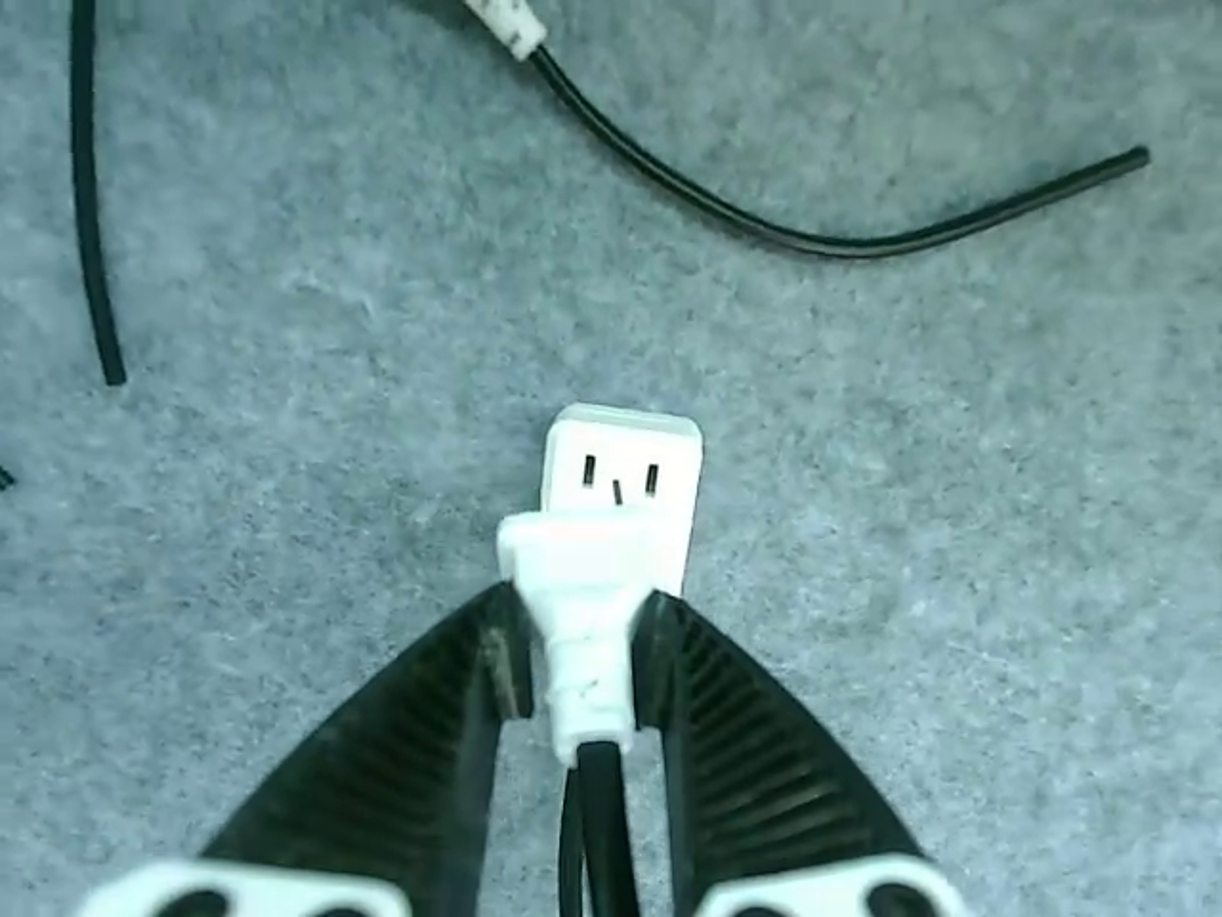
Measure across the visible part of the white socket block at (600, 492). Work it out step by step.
True size: about 3.0 cm
Endpoints: (541, 484), (694, 507)
Size in the image = sqrt((694 - 541)^2 + (507 - 484)^2) = 155 px
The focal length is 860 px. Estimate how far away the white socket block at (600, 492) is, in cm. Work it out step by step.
Distance = focal length * true size / size in the image = 860 * 3.0 / 155 = 16.6 cm
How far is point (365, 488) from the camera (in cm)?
18.4
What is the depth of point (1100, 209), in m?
0.17
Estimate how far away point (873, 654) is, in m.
0.20
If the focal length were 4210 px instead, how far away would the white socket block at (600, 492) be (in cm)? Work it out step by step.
Distance = focal length * true size / size in the image = 4210 * 3.0 / 155 = 81.5 cm
